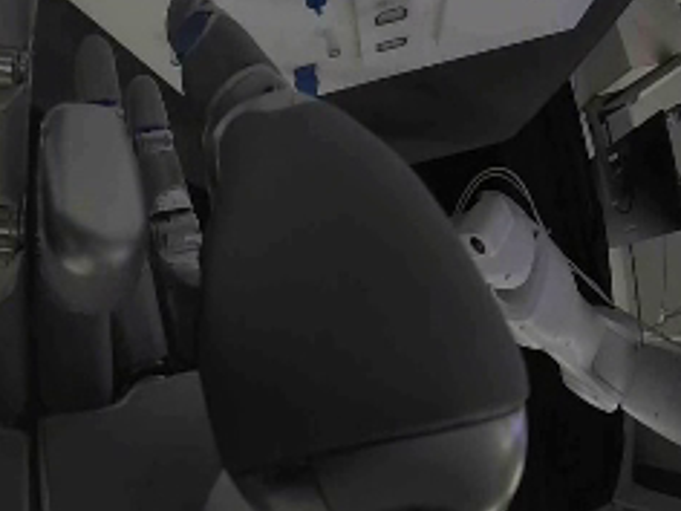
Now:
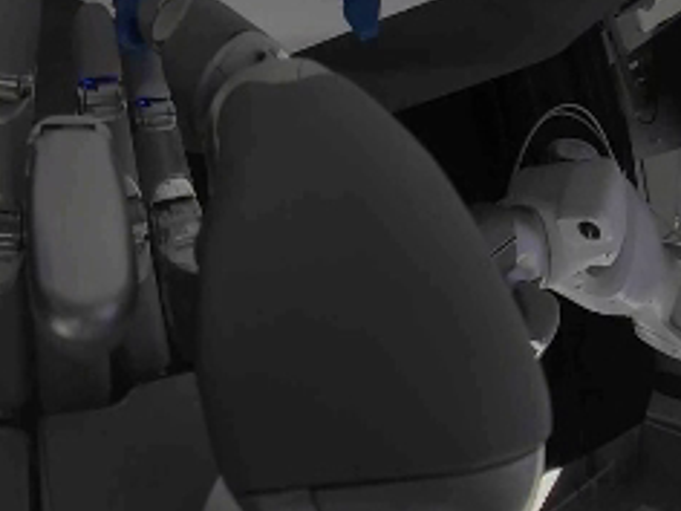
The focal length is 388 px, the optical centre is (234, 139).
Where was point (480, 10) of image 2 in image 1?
[409, 94]
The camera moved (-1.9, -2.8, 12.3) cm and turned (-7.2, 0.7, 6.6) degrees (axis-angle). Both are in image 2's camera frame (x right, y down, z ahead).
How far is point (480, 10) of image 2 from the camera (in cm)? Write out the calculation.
In image 1: (409, 94)
Lens distortion: too large to triangulate
Depth by eye ≈ 27.1 cm
